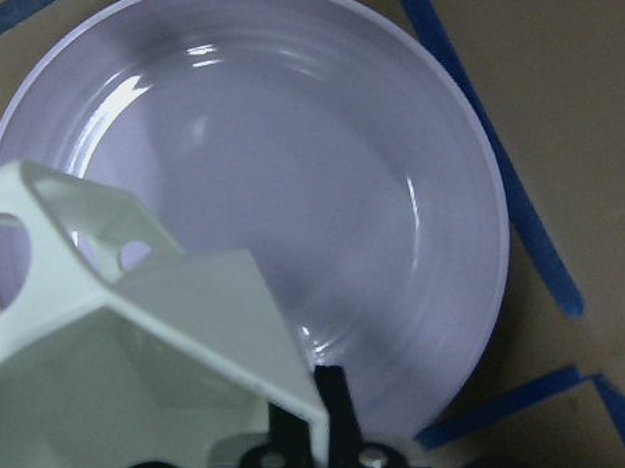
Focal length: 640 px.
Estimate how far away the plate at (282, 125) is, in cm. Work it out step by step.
True size ≈ 18.3 cm
Edges: (84, 24), (496, 309)
Apparent size = √((496 − 84)² + (309 − 24)²) = 501 px
Distance from the camera = focal length × true size / apparent size = 640 × 18.3 / 501 = 23.4 cm
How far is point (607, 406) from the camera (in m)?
0.266
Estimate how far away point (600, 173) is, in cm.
24.9
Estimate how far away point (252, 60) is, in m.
0.245
